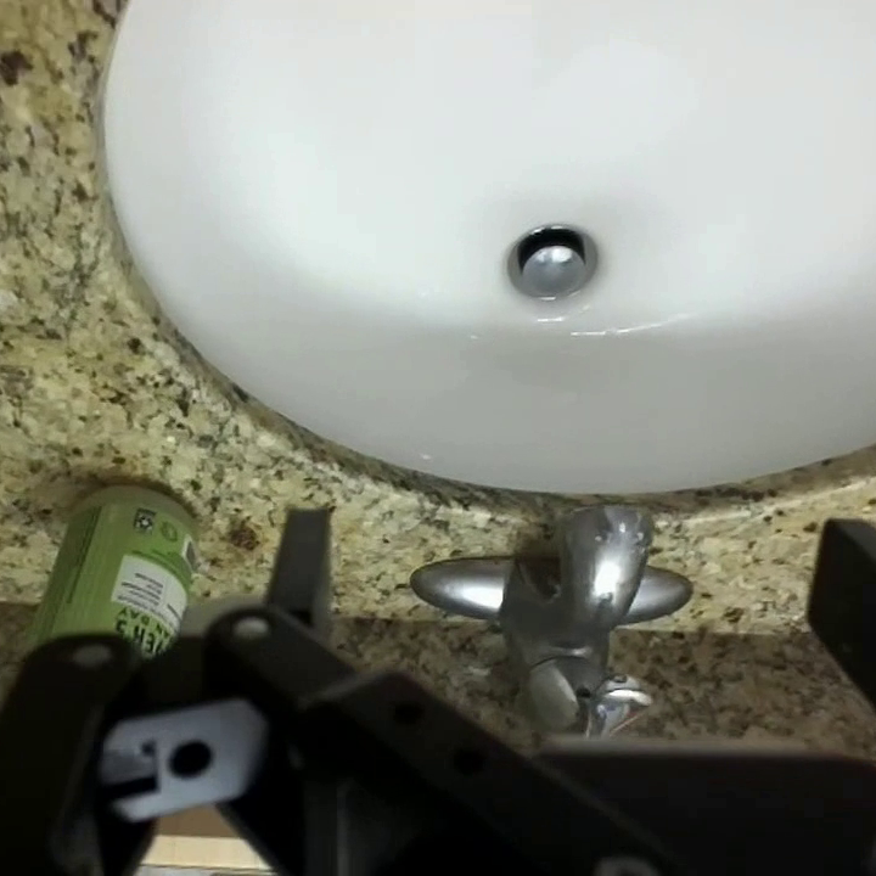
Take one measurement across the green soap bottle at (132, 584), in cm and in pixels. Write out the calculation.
Physical size ≈ 6.8 cm
Edge pixels: (56, 556), (187, 605)
Apparent size = √((187 - 56)² + (605 - 556)²) = 140 px
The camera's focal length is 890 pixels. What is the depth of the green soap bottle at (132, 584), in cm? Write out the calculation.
Distance from the camera = focal length × physical size / apparent size = 890 × 6.8 / 140 = 43.2 cm
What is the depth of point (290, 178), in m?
0.346
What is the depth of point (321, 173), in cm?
34.4
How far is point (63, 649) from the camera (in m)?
0.105
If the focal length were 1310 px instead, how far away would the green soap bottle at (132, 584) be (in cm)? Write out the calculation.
Distance from the camera = focal length × physical size / apparent size = 1310 × 6.8 / 140 = 63.6 cm
